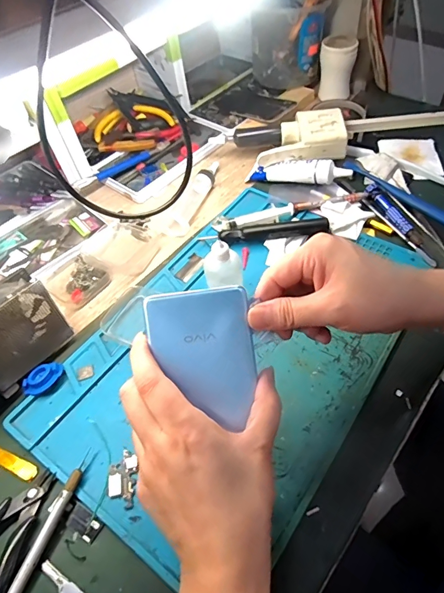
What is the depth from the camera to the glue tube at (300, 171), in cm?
51.5
